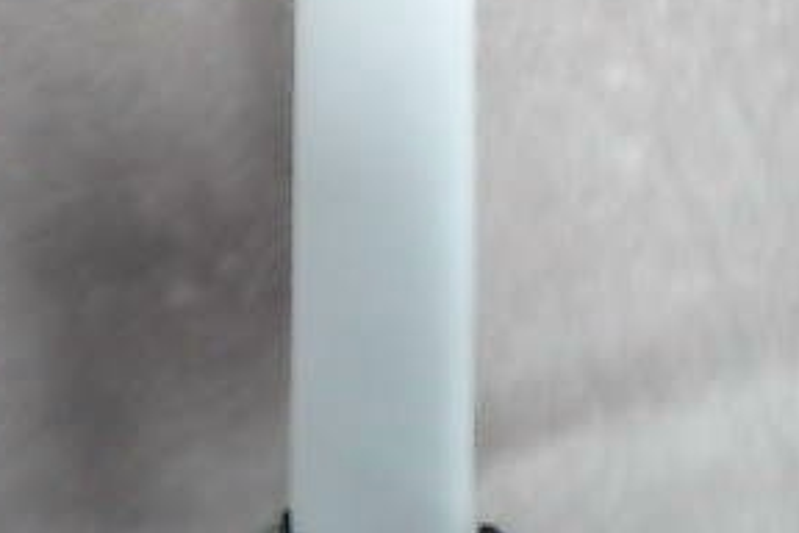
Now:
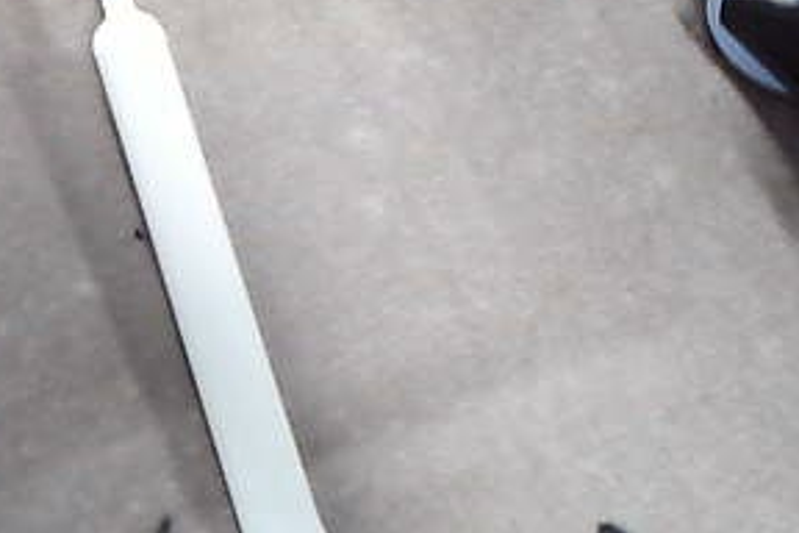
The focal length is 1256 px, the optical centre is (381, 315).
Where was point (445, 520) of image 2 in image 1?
[688, 516]
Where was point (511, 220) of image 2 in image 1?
[785, 182]
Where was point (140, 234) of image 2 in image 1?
hidden
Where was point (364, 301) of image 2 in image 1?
[613, 262]
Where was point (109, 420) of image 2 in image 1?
hidden
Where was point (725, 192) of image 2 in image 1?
out of view
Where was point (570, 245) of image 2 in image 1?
out of view
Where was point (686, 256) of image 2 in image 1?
out of view
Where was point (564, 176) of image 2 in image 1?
out of view
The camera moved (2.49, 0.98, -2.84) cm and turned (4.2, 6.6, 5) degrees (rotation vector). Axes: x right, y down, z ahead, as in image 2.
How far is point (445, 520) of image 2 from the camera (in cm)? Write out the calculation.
Same point in image 1: (688, 516)
Lens distortion: small
Without the rotation = (688, 516) rotated by (-4.2, -6.6, -5) degrees = (562, 585)
Parallax in x = 562 - 445 = 117 px
Pixels from centre = 562 - 381 = 181 px
Depth = (focal length * move right - pixels from centre * move ahead) / parallax = (1256 * 2.49 - 181 * (-2.84)) / 117 = (3127.44 - (-514.04)) / 117 = 3641.48 / 117 = 31.1 cm
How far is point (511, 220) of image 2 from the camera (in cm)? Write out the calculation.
Same point in image 1: (785, 182)
Lens distortion: small
Without the rotation = (785, 182) rotated by (-4.2, -6.6, -5) degrees = (620, 250)
Parallax in x = 620 - 511 = 109 px
Pixels from centre = 620 - 381 = 239 px
Depth = (focal length * move right - pixels from centre * move ahead) / parallax = (1256 * 2.49 - 239 * (-2.84)) / 109 = (3127.44 - (-678.76)) / 109 = 3806.2 / 109 = 34.9 cm
